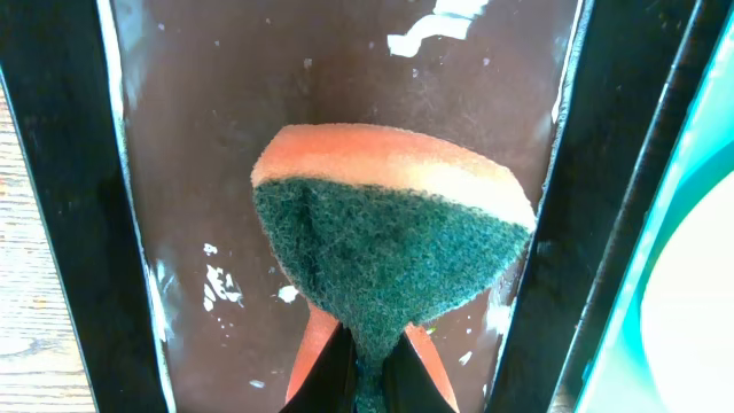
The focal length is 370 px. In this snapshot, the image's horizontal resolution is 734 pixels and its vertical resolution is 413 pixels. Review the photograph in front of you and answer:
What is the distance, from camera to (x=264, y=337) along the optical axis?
18.6 cm

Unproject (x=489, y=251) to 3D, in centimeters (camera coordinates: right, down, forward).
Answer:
(2.4, 0.9, 7.4)

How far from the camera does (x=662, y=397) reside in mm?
199

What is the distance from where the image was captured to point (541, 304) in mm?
163

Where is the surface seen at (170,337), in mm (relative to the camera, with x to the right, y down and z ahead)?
(-99, 65, 184)

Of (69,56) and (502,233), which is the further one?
(69,56)

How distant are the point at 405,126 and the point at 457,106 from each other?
2.1 centimetres

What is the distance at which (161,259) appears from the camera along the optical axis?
0.550ft

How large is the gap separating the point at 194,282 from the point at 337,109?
0.343 ft

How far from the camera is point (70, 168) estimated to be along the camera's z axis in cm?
12.6

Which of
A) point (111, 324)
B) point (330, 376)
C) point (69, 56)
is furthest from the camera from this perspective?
point (111, 324)

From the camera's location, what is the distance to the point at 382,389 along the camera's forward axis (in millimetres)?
75

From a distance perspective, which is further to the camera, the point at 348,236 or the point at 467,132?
the point at 467,132

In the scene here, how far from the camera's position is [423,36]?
135 millimetres

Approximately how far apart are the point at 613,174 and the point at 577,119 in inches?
1.07

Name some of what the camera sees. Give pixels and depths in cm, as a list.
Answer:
- sponge (390, 240): 7.2 cm
- black tray (69, 230): 12.8 cm

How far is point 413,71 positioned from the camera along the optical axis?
140 mm

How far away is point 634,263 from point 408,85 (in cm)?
10.3
